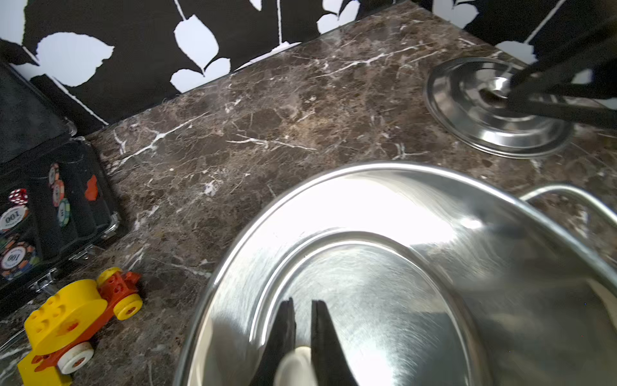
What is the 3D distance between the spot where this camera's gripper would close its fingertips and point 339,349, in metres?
0.031

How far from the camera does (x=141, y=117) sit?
17.29 inches

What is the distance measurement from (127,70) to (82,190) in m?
0.235

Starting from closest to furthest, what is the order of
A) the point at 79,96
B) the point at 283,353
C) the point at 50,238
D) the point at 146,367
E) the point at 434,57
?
the point at 283,353 → the point at 146,367 → the point at 50,238 → the point at 79,96 → the point at 434,57

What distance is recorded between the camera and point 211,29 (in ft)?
1.485

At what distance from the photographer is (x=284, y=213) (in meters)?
0.166

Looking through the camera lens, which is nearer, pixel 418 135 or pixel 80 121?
pixel 418 135

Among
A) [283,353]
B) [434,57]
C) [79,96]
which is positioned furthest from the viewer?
[434,57]

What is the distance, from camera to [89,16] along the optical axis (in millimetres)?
346

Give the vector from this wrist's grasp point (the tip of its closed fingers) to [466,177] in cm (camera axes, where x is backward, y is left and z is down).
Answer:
(-6.3, -11.9, -5.7)

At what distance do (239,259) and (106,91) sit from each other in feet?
1.614

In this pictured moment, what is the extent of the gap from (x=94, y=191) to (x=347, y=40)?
59.8 centimetres

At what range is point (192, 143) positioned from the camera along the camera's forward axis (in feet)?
1.323

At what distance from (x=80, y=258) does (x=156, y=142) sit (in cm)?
20.8

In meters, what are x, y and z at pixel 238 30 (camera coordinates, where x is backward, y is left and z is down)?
(-0.482, 0.143, -0.326)

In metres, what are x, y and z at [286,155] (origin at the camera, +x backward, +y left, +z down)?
(-0.385, 0.030, -0.053)

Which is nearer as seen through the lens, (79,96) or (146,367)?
(146,367)

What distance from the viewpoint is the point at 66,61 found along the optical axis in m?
0.364

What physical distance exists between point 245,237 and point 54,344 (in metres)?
0.261

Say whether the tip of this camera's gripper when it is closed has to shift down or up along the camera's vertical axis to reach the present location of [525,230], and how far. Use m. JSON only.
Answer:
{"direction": "up", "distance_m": 0.021}

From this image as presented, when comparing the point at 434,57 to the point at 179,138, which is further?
the point at 434,57

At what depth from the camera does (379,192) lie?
196mm

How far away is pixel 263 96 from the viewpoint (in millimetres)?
458

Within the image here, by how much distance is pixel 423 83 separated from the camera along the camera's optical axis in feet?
1.518

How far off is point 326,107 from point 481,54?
15.76 inches

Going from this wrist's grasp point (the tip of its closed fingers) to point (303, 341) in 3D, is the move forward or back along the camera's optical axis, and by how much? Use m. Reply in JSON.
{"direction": "forward", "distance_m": 0.146}

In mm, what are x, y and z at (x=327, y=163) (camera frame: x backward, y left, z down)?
(-373, -42, -37)
